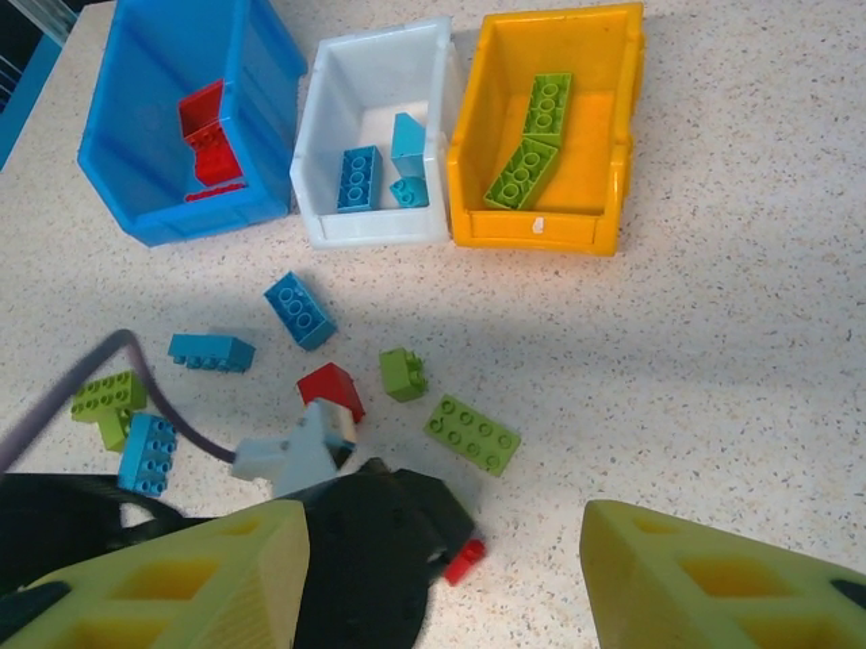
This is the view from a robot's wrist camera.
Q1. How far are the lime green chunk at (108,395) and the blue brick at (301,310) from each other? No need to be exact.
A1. Close to 19 cm.

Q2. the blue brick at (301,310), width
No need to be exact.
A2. Looks like 3 cm.

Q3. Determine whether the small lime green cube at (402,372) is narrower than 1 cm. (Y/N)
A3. N

